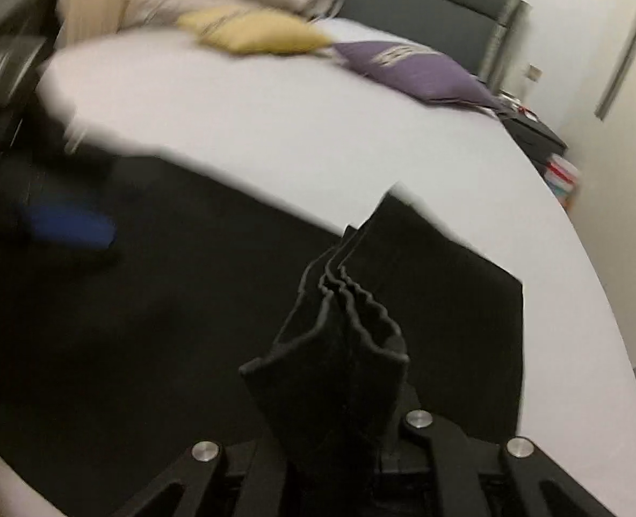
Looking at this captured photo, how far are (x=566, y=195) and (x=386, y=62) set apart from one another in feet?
3.68

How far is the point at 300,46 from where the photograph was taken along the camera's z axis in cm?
79.9

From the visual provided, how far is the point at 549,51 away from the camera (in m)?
1.19

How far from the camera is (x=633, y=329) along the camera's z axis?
2.256 feet

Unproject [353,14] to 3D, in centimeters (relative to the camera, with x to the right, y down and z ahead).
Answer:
(13.0, -121.7, 130.1)

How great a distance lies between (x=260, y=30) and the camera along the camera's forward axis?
716 mm

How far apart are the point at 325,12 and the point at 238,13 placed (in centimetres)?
67.6

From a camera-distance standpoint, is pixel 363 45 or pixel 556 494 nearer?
pixel 556 494

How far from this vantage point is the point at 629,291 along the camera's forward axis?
29.71 inches

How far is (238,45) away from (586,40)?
1827 millimetres

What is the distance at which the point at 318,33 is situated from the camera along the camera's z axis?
0.81 metres

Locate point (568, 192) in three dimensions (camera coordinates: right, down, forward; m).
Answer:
(1.154, -0.322, 1.183)

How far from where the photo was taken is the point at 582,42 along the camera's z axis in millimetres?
1062

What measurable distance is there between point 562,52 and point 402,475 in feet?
6.78

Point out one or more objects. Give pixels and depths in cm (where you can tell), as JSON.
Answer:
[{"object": "purple cushion", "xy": [412, 72], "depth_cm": 67.6}, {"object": "yellow cushion", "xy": [256, 31], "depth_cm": 71.1}, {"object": "bed", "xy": [304, 128]}, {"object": "dark nightstand", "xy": [535, 134], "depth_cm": 125.2}, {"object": "pants", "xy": [342, 327]}]

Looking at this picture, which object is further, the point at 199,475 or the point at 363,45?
the point at 363,45

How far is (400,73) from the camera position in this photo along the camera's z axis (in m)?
0.69
